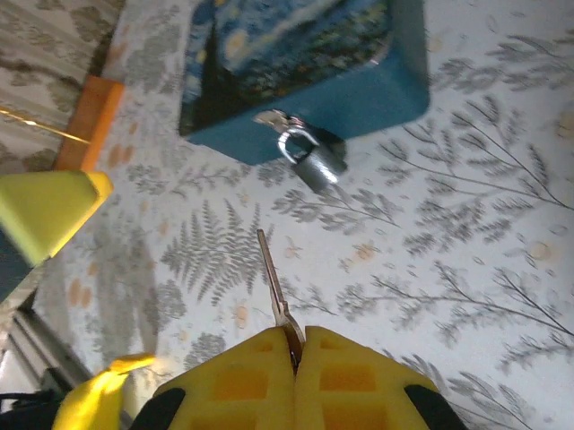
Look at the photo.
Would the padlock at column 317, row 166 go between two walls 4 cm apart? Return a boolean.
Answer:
True
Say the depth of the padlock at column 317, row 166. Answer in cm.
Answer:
Looks like 24.6 cm.
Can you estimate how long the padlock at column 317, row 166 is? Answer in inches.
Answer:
around 2.0 in
